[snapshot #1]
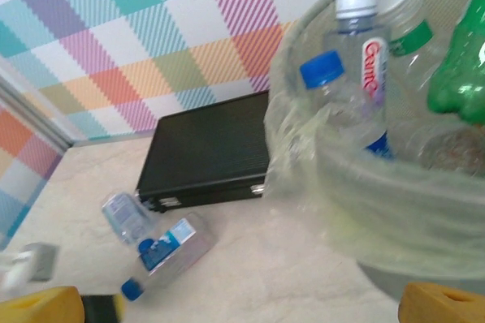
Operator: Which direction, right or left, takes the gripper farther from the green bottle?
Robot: Left
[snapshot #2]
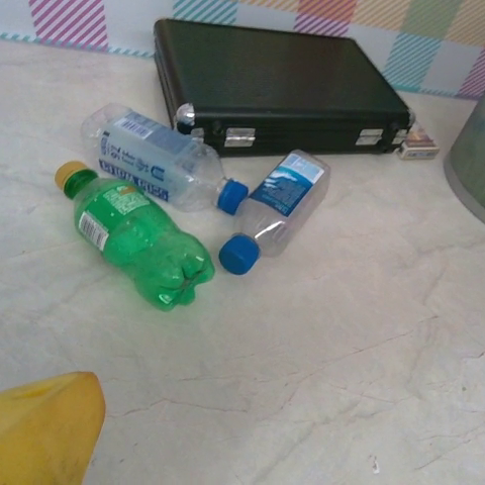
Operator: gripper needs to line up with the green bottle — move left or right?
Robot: Left
